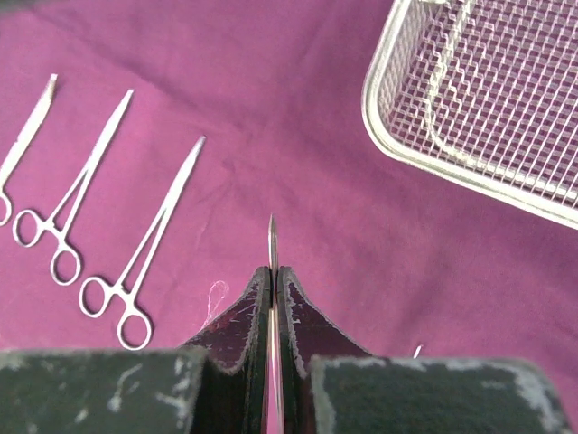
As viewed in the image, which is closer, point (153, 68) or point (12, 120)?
point (153, 68)

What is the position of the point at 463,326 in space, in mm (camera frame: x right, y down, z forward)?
(97, 61, 215)

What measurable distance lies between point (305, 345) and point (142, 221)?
9.05 inches

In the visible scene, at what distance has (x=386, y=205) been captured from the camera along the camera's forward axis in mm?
226

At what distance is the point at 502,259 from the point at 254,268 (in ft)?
0.472

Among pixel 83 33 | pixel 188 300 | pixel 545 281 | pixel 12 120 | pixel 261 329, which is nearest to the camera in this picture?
pixel 261 329

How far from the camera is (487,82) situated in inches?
8.16

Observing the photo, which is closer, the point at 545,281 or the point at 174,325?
the point at 545,281

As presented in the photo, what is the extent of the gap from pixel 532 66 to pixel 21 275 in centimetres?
38.2

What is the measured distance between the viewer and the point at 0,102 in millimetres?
316

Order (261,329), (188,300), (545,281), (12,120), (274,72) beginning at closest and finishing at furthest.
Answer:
(261,329), (545,281), (274,72), (188,300), (12,120)

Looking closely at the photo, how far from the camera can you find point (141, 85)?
275 millimetres

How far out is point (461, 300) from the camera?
0.215m

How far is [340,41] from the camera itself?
23.1 centimetres

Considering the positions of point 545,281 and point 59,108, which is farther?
point 59,108

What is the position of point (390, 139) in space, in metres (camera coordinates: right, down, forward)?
(0.041, -0.031, 0.159)

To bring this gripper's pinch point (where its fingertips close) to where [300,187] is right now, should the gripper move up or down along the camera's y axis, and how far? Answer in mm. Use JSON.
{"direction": "up", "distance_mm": 40}

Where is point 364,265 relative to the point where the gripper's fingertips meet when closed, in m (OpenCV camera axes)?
(0.049, 0.007, 0.082)

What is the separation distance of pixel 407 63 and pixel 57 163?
26.3 cm

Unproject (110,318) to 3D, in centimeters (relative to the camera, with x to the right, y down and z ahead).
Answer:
(-13.2, 7.5, 28.7)

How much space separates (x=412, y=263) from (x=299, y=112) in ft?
0.368

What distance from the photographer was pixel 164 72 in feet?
0.881

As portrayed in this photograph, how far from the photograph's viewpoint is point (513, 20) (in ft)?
0.664

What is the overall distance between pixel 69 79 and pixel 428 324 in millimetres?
305

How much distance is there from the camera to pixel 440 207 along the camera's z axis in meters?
0.217

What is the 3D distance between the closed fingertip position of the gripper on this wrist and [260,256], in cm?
10.3

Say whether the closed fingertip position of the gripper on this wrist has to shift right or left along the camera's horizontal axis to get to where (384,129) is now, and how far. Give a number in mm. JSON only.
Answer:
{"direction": "right", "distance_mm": 44}
